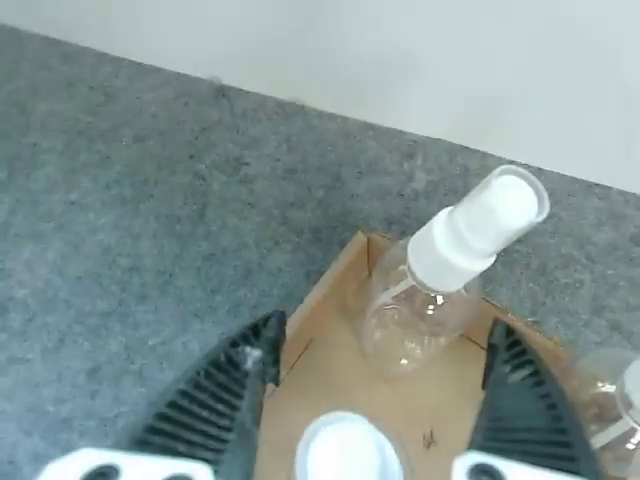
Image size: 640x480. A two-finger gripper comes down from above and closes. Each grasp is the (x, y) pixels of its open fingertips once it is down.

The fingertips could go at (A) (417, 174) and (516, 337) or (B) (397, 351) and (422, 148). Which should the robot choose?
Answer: A

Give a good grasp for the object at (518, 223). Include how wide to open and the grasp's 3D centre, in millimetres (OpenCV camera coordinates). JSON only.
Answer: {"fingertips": [[436, 192], [488, 315]], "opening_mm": 44, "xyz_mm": [41, 3, 142]}

